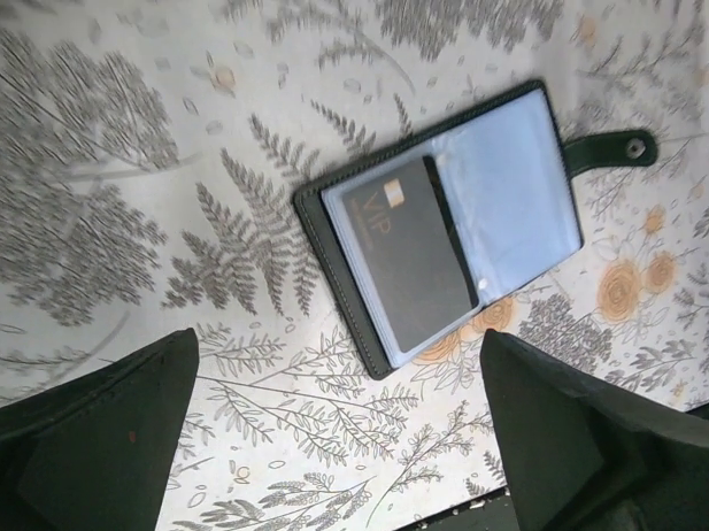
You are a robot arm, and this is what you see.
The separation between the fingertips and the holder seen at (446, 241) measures 0.12 metres.
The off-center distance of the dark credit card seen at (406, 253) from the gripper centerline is 0.03 metres to the right.
